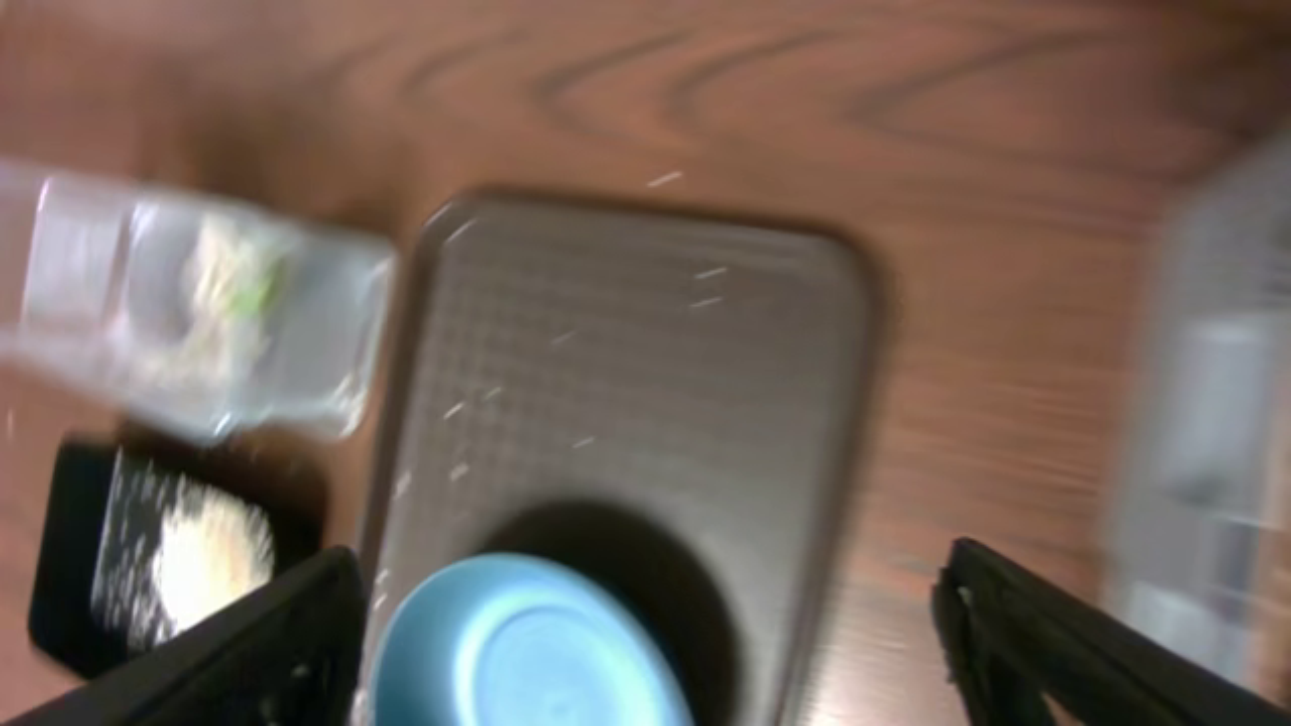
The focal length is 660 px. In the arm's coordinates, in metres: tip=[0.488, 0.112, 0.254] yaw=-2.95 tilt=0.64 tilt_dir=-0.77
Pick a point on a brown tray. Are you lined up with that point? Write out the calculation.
Brown tray: pixel (634, 364)
Spot straight below the gripper: (841, 470)
Error right in the image ≈ -0.114 m
Error up in the image ≈ 0.057 m
Image right, in the arm's axes = (cos(yaw), sin(yaw)) = (cos(-2.95), sin(-2.95)) = (-0.982, -0.190)
Image up, in the arm's axes = (-sin(yaw), cos(yaw)) = (0.190, -0.982)
Move = error right × image right + error up × image up = -0.114 × (-0.982, -0.190) + 0.057 × (0.190, -0.982) = (0.123, -0.034) m
Target = tip + move = (0.488, 0.112) + (0.123, -0.034) = (0.611, 0.078) m
Distance to move = √(0.123² + (-0.034)²) = 0.128 m
Lined up (within 0.02 m)? 0.128 ≥ 0.02, so no
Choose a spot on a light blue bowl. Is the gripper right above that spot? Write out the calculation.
Light blue bowl: pixel (517, 648)
Spot straight below the gripper: (841, 470)
Error right in the image ≈ -0.193 m
Error up in the image ≈ -0.115 m
Image right, in the arm's axes = (cos(yaw), sin(yaw)) = (cos(-2.95), sin(-2.95)) = (-0.982, -0.190)
Image up, in the arm's axes = (-sin(yaw), cos(yaw)) = (0.190, -0.982)
Move = error right × image right + error up × image up = -0.193 × (-0.982, -0.190) + (-0.115) × (0.190, -0.982) = (0.168, 0.150) m
Target = tip + move = (0.488, 0.112) + (0.168, 0.150) = (0.656, 0.262) m
Distance to move = √(0.168² + 0.150²) = 0.225 m
Lined up (within 0.02 m)? 0.225 ≥ 0.02, so no
